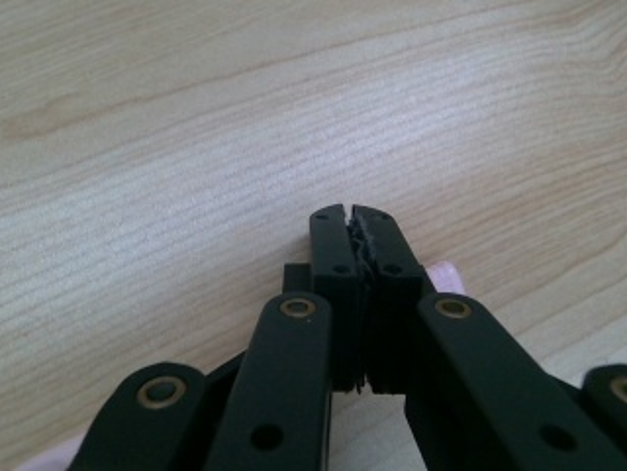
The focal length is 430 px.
What is the depth value of the surface at (279, 252)?
A) 11 cm
B) 16 cm
Answer:
A
How far into the scene is the surface at (490, 73), counting from the camera?
A) 7 cm
B) 13 cm
Answer:
B
What's the z-distance of the surface at (365, 34) from the camera?
A) 6 cm
B) 23 cm
C) 3 cm
D) 12 cm
Answer:
D
How far away does the surface at (16, 228) sit from the point where this was shot?
A) 10 cm
B) 19 cm
Answer:
A
Next, the distance between the surface at (320, 320) and the surface at (386, 108).
A) 73 cm
B) 7 cm
C) 16 cm
D) 34 cm
Answer:
B
From the camera, how far is the surface at (320, 320)?
A) 7 cm
B) 3 cm
C) 1 cm
D) 2 cm
Answer:
A
Estimate, in the real 3D scene, the distance from the surface at (490, 73) to the surface at (279, 252).
A) 15 cm
B) 8 cm
Answer:
B
Tell me the distance from the viewpoint to the surface at (386, 108).
A) 12 cm
B) 7 cm
Answer:
A
